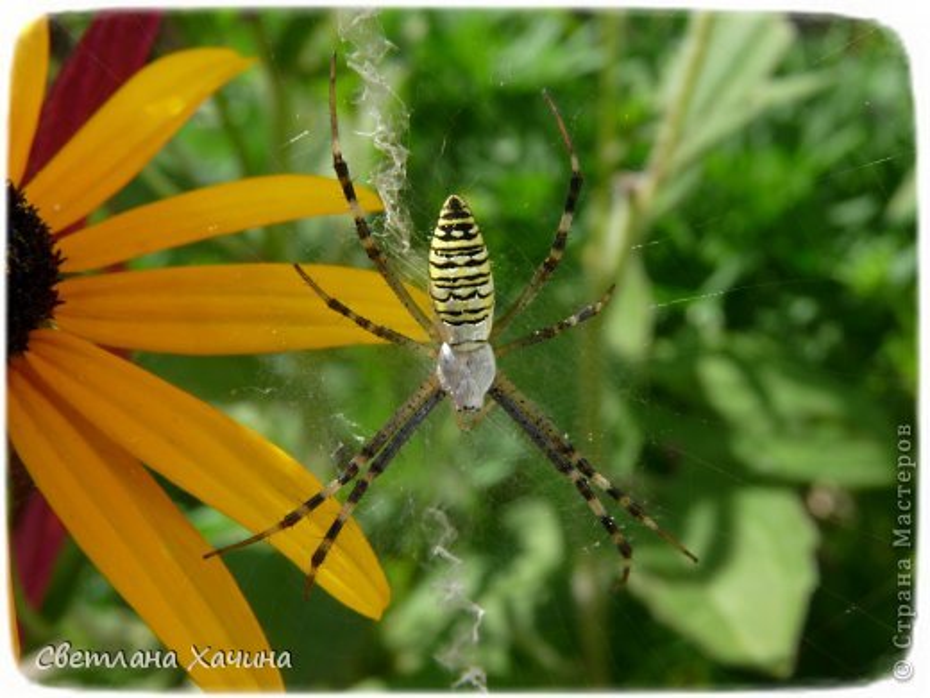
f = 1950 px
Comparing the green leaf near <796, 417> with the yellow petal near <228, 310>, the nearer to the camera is the yellow petal.
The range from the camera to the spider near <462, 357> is 157 mm.
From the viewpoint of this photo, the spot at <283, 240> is 164 mm away.
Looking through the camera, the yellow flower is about 148 mm away.
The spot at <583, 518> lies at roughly 173 mm from the camera.
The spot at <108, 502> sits 144 mm from the camera.
